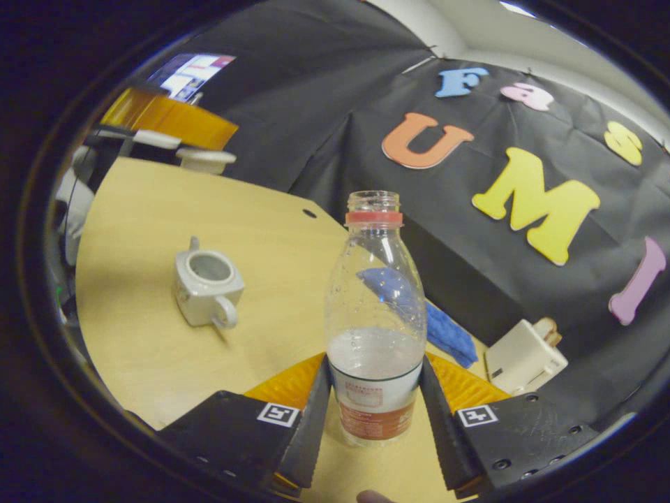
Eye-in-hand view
> The surface at (372, 163) and the surface at (462, 432): which of them is farther from the lens?
surface at (372, 163)
> How much distance separates the camera from the surface at (323, 107)? (in inches) Roughly is fine. Leave out the unit.
33
> Would the surface at (313, 175) be farther from the viewpoint than the surface at (393, 212)? (yes/no)
yes
> Estimate how far from the lens the surface at (398, 130) is. (in inches) Roughly is fine. Leave out the unit.
32
> the depth at the surface at (410, 111)? (in inches) Roughly is fine. Leave out the unit.
31
> How far do you reckon the surface at (323, 107) is from the surface at (372, 163)? (in inches) Roughly is fine. Leave out the unit.
15
> How far do you reckon the surface at (398, 130) is from the surface at (410, 111)? (in inches) Roughly is fine. Leave out the unit.
5
> What distance separates the surface at (393, 212) from the surface at (462, 432)? (in inches) Roughly is fine. Leave out the unit.
5
